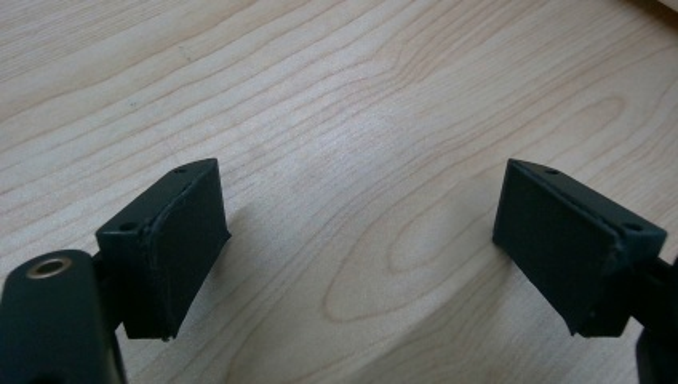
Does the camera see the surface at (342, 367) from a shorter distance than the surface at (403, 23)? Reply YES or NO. YES
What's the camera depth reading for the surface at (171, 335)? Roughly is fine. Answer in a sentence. The surface at (171, 335) is at a depth of 0.07 meters.
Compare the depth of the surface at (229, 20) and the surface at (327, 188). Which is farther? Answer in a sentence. Comparing how far the surface at (229, 20) and the surface at (327, 188) are from the camera, the farther is the surface at (229, 20).
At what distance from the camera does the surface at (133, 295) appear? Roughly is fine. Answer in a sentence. The surface at (133, 295) sits 0.07 meters from the camera.
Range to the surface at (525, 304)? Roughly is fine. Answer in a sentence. The distance from the camera to the surface at (525, 304) is 0.10 meters.
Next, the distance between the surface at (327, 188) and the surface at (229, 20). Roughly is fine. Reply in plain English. Straight-line distance, the surface at (327, 188) to the surface at (229, 20): 0.08 meters.
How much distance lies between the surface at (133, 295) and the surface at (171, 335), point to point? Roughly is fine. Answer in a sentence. The segment joining the surface at (133, 295) and the surface at (171, 335) has a length of 0.01 meters.
